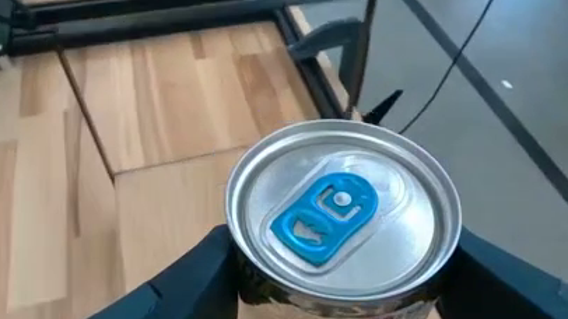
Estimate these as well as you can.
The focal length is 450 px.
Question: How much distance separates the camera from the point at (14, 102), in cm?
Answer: 47.7 cm

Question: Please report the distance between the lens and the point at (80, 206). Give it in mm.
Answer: 400 mm

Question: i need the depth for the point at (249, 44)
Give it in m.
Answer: 0.552 m

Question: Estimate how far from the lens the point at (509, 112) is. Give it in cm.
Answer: 171.2 cm

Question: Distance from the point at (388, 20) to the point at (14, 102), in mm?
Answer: 1857 mm

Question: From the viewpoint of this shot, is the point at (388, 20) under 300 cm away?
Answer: Yes

